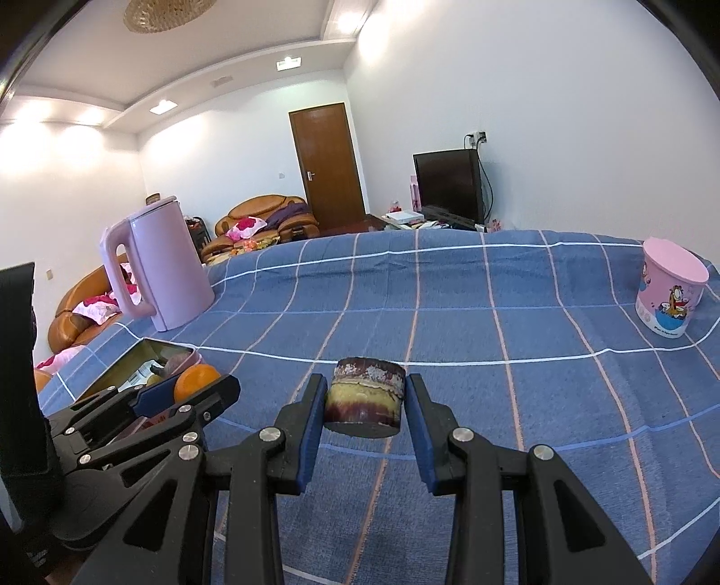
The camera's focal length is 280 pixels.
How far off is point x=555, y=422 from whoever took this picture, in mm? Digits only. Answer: 145
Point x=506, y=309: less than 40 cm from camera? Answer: yes
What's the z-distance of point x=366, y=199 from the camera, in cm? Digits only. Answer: 425.2
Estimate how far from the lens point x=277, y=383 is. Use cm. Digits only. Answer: 24.3
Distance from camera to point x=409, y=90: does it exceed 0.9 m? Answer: yes
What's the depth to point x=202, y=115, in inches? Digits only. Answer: 116.3
